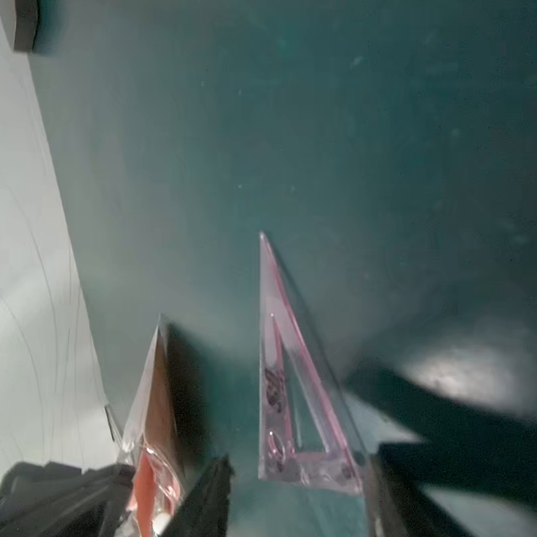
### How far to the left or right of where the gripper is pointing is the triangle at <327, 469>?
Right by 12mm.

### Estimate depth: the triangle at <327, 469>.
110mm.

